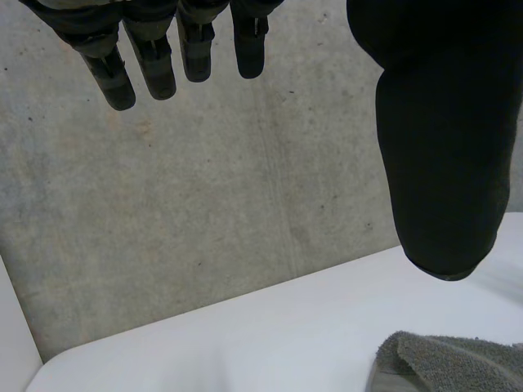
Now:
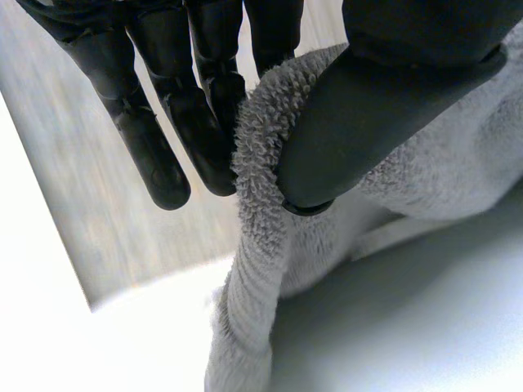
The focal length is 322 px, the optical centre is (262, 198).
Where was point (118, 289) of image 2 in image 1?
[70, 341]
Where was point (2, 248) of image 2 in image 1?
out of view
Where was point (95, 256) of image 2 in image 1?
[49, 312]
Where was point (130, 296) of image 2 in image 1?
[81, 348]
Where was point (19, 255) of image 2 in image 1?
out of view
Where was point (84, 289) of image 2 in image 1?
[36, 342]
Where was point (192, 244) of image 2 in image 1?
[141, 302]
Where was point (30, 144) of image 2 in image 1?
out of view
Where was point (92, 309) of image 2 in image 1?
[43, 360]
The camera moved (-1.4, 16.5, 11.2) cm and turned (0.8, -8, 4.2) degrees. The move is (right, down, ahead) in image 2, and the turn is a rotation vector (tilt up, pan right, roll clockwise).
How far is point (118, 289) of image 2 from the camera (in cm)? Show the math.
Same point in image 1: (70, 341)
Lens distortion: small
Without the rotation = (70, 341) rotated by (-0.8, 8, -4.2) degrees = (136, 348)
Shift in y = 348 - 289 = 59 px
Pixels from centre = 348 - 198 = 150 px
Depth = (focal length * move down - pixels from centre * move ahead) / shift = (322 * 16.5 - 150 * 11.2) / 59 = (5313 - 1680) / 59 = 3633 / 59 = 61.6 cm
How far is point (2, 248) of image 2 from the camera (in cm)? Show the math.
Same point in image 1: out of view, so can't triangulate
Estimated depth ~ 44.3 cm
